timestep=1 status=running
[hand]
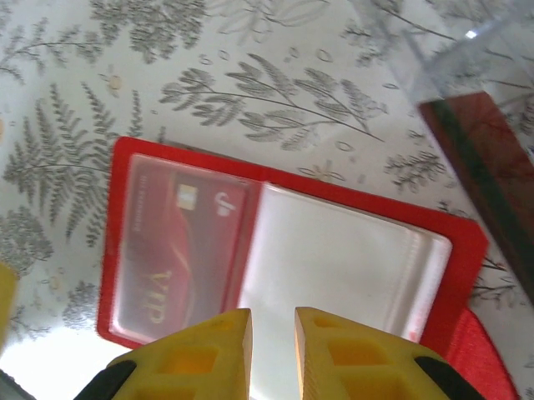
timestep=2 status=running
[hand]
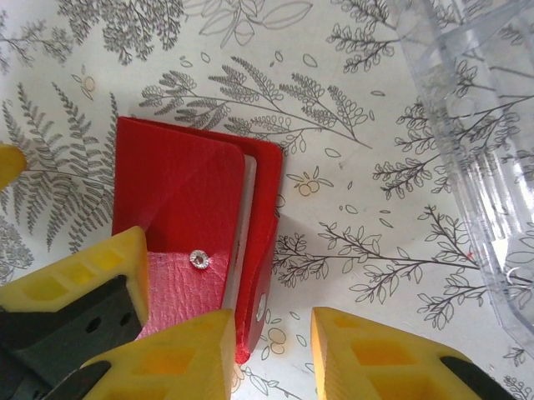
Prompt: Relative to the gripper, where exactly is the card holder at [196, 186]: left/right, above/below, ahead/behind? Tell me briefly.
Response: Approximately 3.1 centimetres left, 1.8 centimetres up and 5.8 centimetres forward.

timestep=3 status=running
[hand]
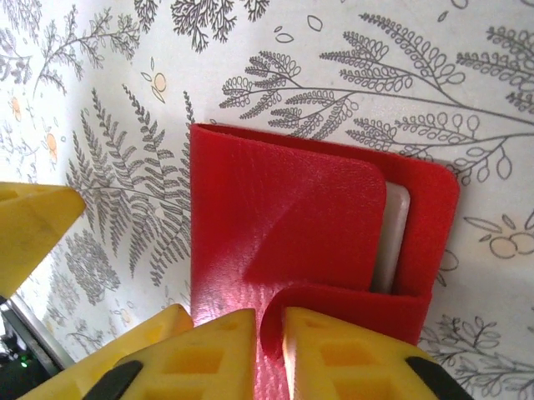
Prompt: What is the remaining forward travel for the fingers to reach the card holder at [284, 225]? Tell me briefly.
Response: About 1.1 centimetres along the axis.

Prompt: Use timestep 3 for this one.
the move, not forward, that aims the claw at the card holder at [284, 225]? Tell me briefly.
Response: About 0.3 centimetres right and 2.6 centimetres up.

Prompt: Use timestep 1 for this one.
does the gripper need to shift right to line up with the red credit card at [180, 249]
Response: No

